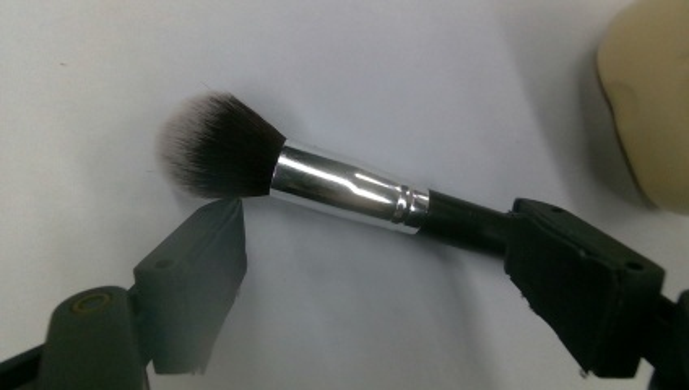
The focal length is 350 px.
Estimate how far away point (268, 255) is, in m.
0.13
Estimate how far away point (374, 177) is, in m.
0.12
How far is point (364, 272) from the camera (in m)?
0.13
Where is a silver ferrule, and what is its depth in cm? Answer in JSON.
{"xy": [322, 182], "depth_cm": 11.4}
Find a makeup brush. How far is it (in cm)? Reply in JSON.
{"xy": [231, 158], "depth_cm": 10.5}
